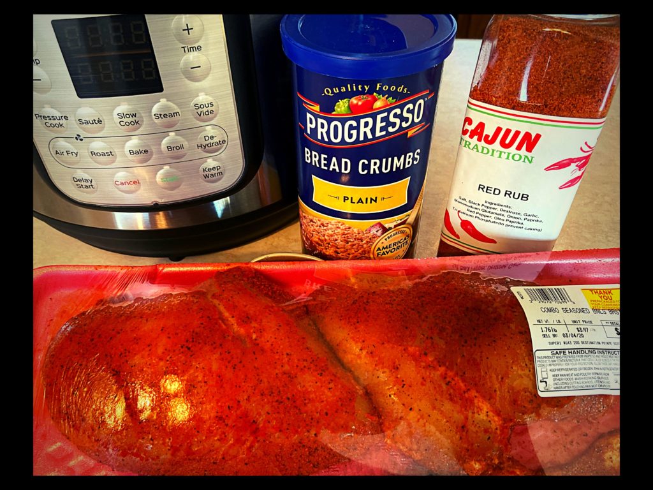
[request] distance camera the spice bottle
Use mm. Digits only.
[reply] 364
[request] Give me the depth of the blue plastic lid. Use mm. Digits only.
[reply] 344
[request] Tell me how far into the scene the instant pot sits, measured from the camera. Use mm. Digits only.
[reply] 376
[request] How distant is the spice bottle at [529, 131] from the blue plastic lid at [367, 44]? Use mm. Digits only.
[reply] 107
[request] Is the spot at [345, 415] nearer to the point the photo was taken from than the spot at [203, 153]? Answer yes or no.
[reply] yes
